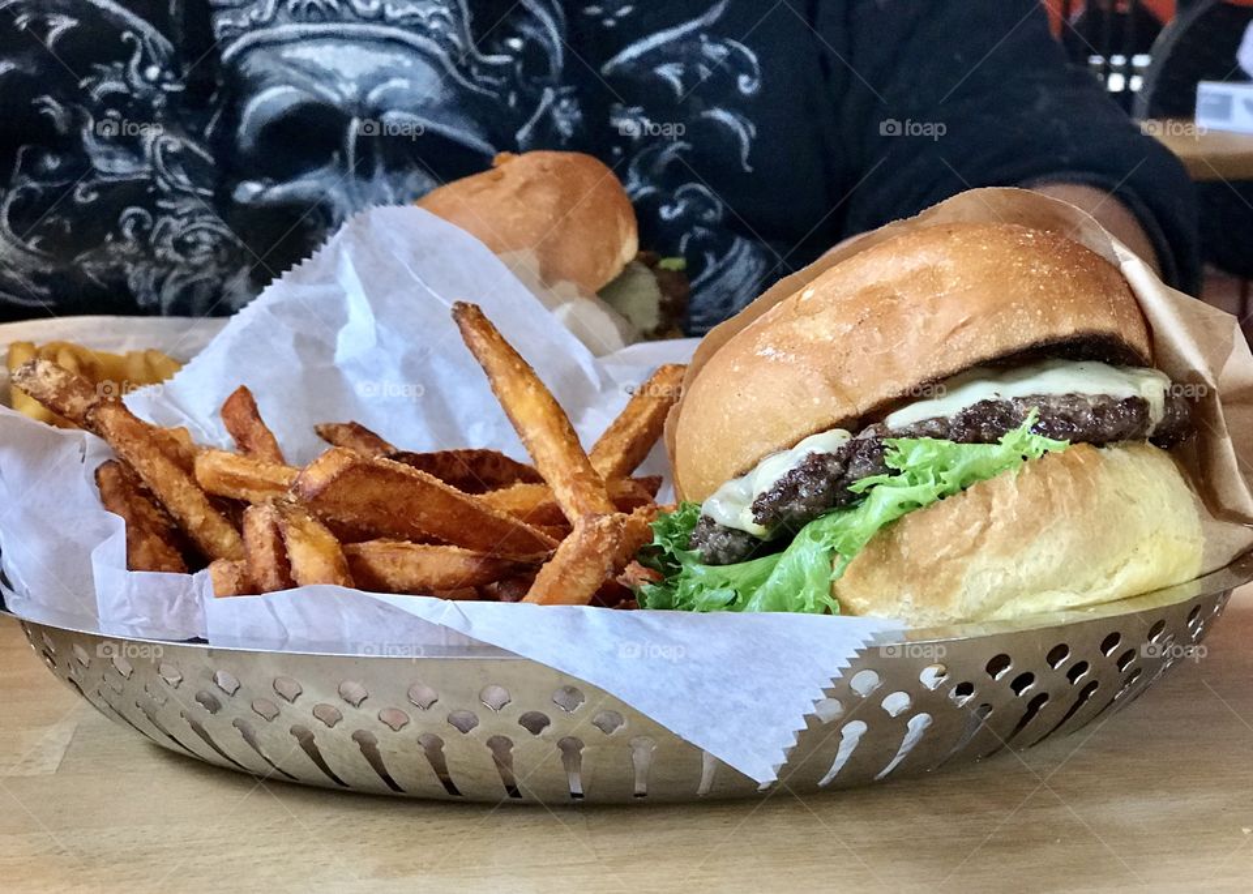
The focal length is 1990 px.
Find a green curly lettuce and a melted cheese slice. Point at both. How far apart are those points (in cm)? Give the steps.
Green curly lettuce: pixel (829, 530), depth ≈ 43.4 cm
Melted cheese slice: pixel (936, 407), depth ≈ 44.0 cm
Difference in the image plane ≈ 3.6 cm
Depth difference = 44.0 - 43.4 = 0.6 cm
Distance = √(difference in the image plane² + depth difference²) = √(3.6² + 0.6²) = 3.6 cm
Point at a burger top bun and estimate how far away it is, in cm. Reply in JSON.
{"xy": [898, 337], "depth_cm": 44.6}
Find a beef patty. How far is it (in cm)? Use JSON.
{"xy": [963, 426], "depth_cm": 43.4}
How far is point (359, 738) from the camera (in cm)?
40.9
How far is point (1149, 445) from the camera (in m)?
0.455
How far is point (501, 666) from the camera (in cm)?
39.3
